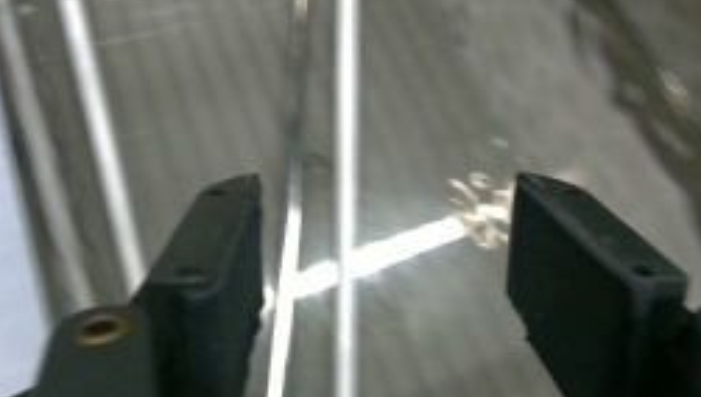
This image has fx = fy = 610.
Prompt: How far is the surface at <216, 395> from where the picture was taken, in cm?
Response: about 7 cm

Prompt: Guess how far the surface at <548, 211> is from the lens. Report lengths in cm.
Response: about 9 cm

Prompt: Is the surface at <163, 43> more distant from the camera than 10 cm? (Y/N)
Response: Y

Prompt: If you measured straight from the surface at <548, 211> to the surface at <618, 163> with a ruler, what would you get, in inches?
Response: about 6 in

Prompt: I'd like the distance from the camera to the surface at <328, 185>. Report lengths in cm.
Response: about 21 cm

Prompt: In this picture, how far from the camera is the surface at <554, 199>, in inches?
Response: about 4 in

